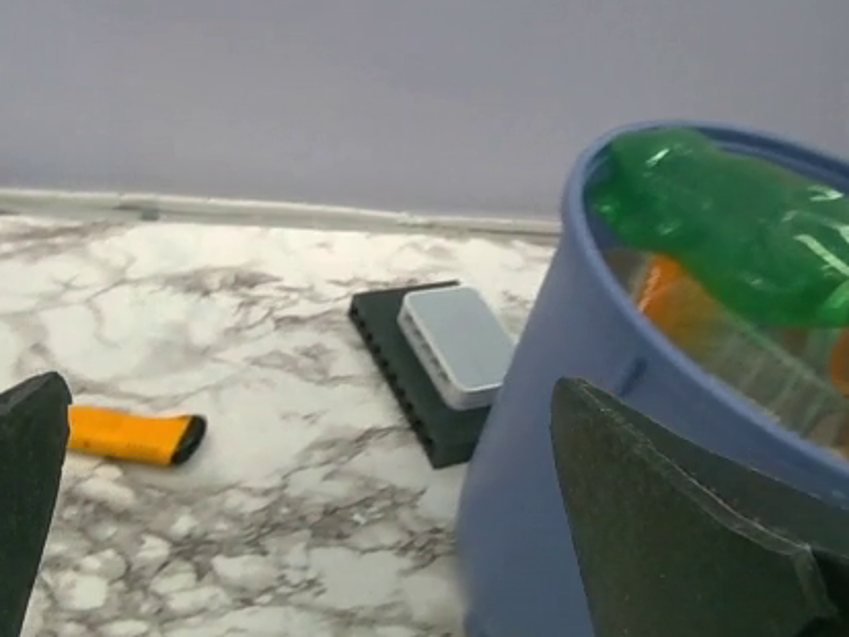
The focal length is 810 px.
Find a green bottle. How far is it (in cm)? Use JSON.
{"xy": [784, 251], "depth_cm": 31.0}
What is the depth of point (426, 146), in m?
0.766
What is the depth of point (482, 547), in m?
0.443
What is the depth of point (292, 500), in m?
0.526
